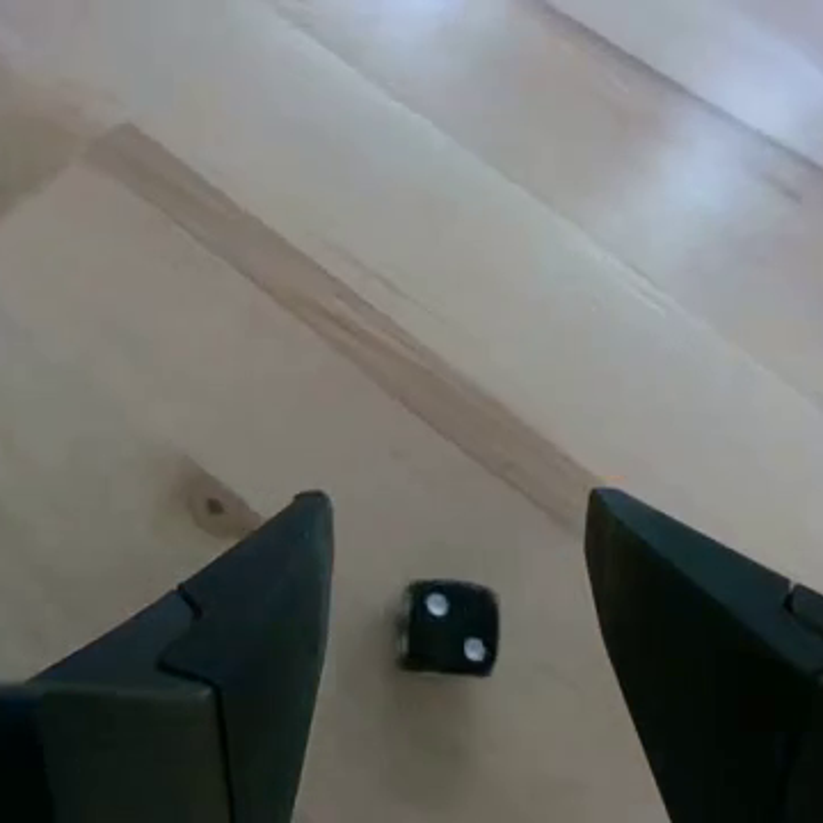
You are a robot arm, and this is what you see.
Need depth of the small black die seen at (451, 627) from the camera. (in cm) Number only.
11.2
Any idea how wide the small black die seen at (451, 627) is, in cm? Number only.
1.5
